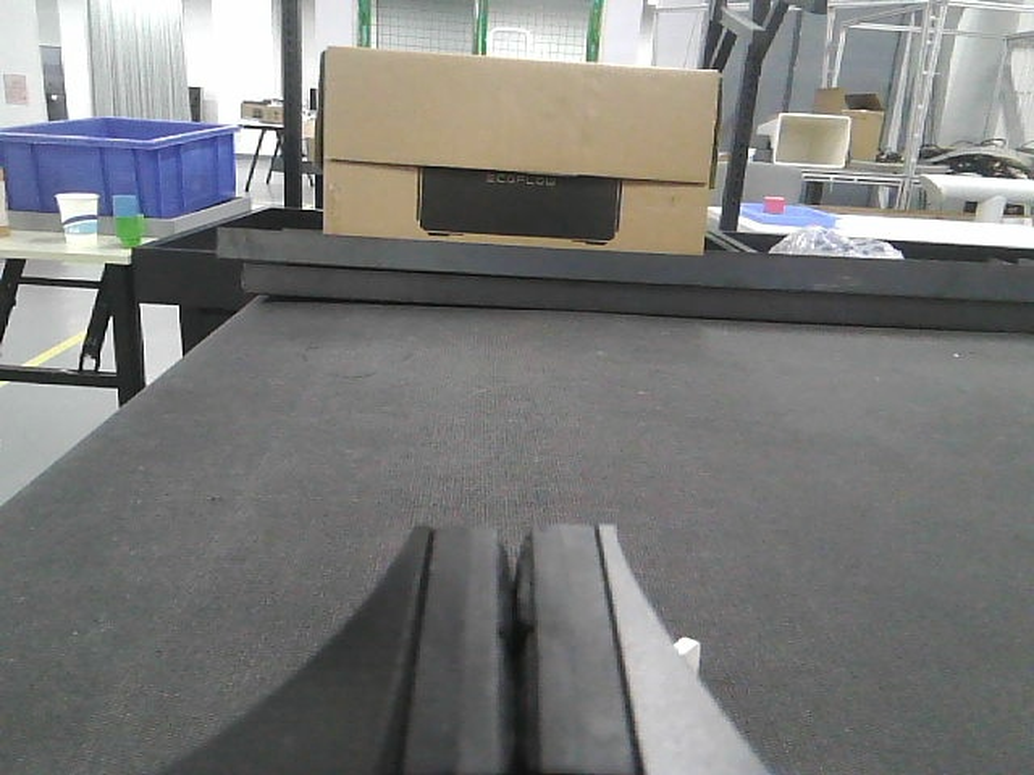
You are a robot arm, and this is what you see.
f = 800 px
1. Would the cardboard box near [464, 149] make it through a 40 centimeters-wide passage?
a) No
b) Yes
b
